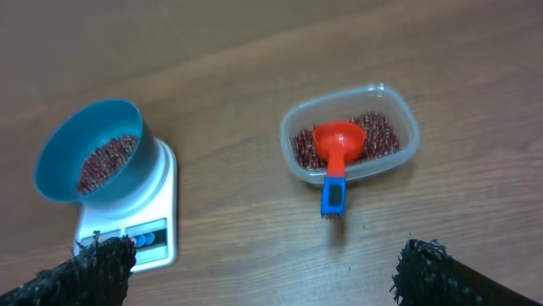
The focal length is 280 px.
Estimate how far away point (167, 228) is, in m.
0.38
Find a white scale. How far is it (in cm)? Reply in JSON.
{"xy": [140, 217], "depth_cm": 39.9}
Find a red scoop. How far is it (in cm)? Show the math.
Position in the image: (338, 135)
Endpoints: (317, 153), (363, 143)
Size in the image = sqrt((363 - 317)^2 + (153 - 143)^2) = 47 px
Physical size: about 5.7 cm
Depth = focal length * physical size / size in the image = 280 * 5.7 / 47 = 34.0 cm
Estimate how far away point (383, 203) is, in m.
0.35
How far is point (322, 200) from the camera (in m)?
0.28
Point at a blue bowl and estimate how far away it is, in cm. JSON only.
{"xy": [110, 119], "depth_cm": 44.6}
